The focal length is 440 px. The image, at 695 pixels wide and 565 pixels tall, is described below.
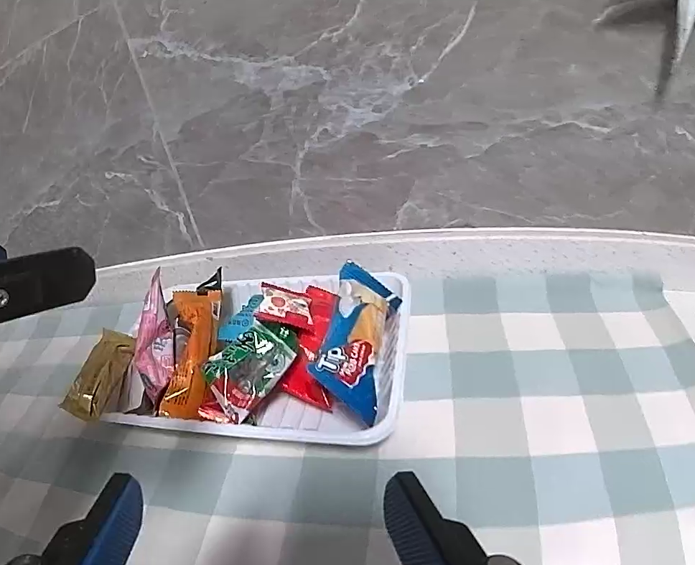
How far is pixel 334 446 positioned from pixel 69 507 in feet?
0.703

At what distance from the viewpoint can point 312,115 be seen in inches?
14.86

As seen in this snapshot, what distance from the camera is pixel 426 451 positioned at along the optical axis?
277 mm

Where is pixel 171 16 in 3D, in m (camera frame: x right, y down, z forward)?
(-0.140, -0.251, 0.327)

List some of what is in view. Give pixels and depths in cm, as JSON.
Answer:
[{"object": "desk", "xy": [584, 371], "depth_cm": 32.0}, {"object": "gold packet", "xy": [100, 375], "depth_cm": 31.9}]

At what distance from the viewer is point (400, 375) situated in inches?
11.99

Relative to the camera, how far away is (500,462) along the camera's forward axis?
10.24 inches

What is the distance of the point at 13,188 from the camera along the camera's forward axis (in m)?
0.429

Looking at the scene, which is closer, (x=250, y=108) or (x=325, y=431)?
(x=325, y=431)

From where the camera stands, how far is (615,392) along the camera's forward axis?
0.967ft

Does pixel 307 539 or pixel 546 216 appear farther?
pixel 546 216

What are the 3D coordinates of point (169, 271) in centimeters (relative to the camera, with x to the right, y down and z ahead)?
(-19.6, -1.7, 46.5)

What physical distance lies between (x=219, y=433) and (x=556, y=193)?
1.193 ft

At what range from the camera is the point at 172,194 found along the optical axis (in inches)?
16.93

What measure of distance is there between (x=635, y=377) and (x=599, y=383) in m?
0.038

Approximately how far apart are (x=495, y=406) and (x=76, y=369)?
0.417 m

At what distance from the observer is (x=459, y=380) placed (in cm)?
32.8

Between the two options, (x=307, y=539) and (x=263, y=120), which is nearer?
(x=307, y=539)
